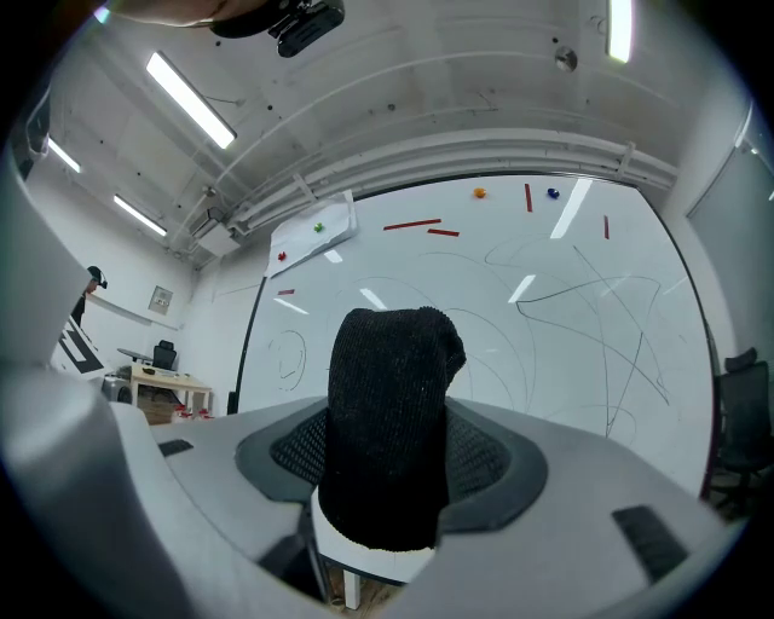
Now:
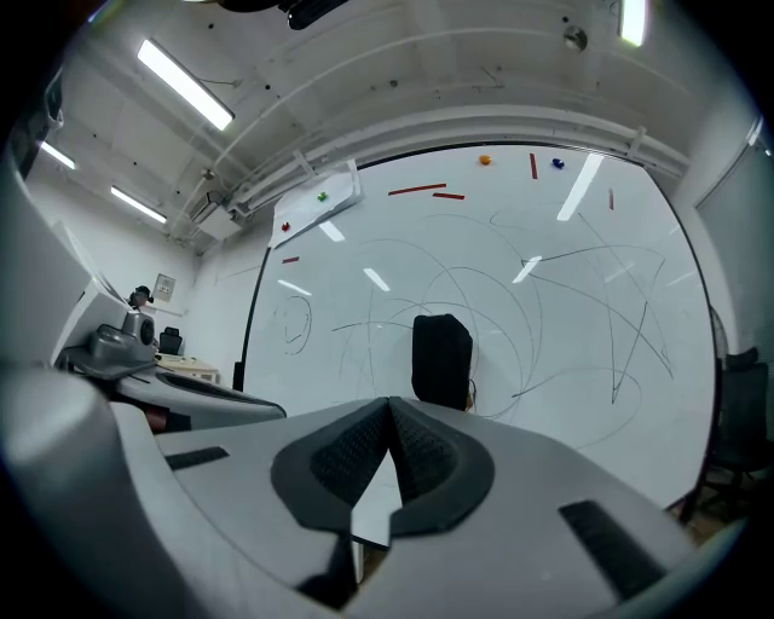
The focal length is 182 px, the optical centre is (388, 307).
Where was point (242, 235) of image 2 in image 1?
[241, 252]
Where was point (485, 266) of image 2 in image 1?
[479, 308]
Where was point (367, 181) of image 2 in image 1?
[363, 214]
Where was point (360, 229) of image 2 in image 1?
[355, 265]
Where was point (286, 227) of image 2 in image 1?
[282, 257]
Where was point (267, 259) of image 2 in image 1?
[263, 288]
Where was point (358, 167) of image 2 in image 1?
[355, 198]
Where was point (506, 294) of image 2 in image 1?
[500, 337]
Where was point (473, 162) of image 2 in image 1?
[468, 195]
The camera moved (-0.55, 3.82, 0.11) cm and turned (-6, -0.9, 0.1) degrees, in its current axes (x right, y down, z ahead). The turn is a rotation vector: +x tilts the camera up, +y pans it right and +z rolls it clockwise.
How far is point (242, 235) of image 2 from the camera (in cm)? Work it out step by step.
Match in image 1: (241, 252)
Lens distortion: too large to triangulate
Estimated depth ≈ 267.7 cm
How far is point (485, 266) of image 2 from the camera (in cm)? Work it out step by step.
Match in image 1: (479, 308)
Lens distortion: too large to triangulate
Estimated depth ≈ 26.9 cm
